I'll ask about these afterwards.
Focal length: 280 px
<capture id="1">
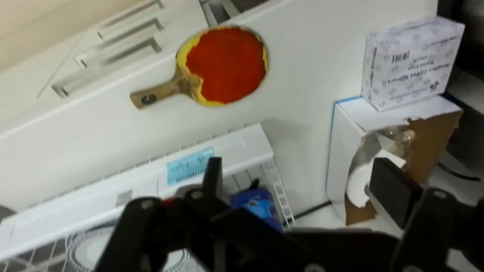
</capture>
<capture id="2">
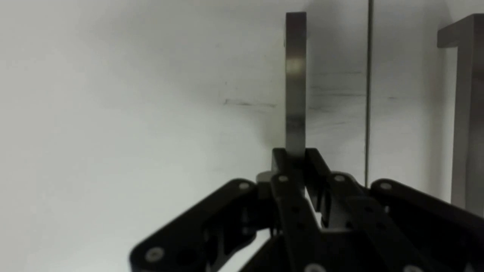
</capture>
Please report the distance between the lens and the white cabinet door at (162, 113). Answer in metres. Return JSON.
{"result_m": 0.213}

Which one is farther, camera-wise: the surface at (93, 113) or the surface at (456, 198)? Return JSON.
{"result": "surface at (93, 113)"}

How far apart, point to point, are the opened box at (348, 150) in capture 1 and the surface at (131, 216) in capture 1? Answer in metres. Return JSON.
{"result_m": 0.547}

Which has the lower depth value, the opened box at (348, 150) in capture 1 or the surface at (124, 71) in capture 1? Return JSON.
{"result": "surface at (124, 71) in capture 1"}

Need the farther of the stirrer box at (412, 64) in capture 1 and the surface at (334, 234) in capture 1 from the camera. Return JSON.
{"result": "stirrer box at (412, 64) in capture 1"}

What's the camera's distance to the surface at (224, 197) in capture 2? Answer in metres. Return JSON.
{"result_m": 0.111}

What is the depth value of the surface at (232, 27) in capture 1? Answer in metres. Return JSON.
{"result_m": 0.453}

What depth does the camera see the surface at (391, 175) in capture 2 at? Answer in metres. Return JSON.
{"result_m": 0.205}

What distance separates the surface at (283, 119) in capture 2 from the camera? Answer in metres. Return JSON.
{"result_m": 0.208}

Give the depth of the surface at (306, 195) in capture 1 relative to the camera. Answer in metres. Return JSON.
{"result_m": 0.780}

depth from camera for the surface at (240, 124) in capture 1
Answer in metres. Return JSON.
{"result_m": 0.581}

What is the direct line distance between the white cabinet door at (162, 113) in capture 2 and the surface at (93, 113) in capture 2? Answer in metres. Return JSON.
{"result_m": 0.055}

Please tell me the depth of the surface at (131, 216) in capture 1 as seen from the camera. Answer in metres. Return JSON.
{"result_m": 0.100}

